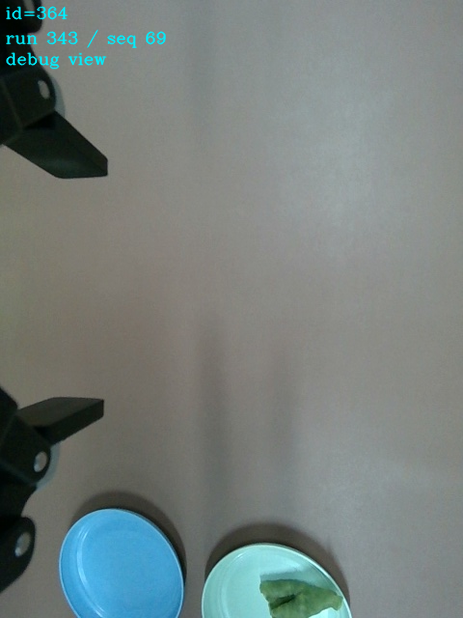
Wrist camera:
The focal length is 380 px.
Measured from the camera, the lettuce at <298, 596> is 47.5 cm away.
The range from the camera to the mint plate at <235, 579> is 51.3 cm.
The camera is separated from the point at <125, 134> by 53.9 cm.
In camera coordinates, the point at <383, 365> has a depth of 47.2 cm.
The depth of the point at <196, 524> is 53.3 cm.
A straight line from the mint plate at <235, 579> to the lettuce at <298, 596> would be 8.8 cm long.
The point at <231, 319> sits 51.3 cm from the camera.
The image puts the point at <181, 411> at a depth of 53.3 cm.
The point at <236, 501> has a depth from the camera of 51.9 cm.
